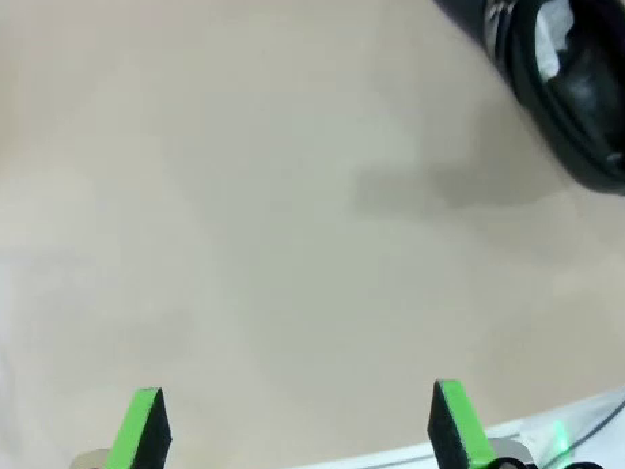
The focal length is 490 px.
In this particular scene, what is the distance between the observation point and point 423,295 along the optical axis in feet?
1.15

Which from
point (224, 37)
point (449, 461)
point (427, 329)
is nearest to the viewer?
point (449, 461)

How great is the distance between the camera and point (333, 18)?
313mm

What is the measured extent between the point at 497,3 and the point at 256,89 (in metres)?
0.18

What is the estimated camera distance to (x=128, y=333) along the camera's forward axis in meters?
0.42

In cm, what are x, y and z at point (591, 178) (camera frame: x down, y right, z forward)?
(-3.2, 15.5, 24.4)

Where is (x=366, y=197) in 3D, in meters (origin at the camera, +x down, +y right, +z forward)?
(-0.026, 0.037, 0.341)

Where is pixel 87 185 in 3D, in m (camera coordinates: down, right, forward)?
(-0.043, -0.192, 0.392)

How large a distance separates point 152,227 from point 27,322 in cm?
20.8

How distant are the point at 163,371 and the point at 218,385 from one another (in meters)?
0.06

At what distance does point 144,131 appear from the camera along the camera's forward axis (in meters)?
0.37

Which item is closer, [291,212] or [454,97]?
[454,97]

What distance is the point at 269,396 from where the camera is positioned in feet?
1.33

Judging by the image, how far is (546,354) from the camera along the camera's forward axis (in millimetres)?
340

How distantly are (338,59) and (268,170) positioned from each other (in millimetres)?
94

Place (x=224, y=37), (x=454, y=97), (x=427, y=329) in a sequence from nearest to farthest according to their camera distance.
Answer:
(x=454, y=97), (x=224, y=37), (x=427, y=329)

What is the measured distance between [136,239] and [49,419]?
283 millimetres

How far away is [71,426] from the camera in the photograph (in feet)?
1.59

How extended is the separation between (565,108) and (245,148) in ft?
0.72

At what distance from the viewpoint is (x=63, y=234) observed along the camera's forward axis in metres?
0.41

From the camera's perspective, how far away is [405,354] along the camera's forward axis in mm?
366

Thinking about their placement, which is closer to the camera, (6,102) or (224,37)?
(224,37)

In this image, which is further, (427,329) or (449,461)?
(427,329)
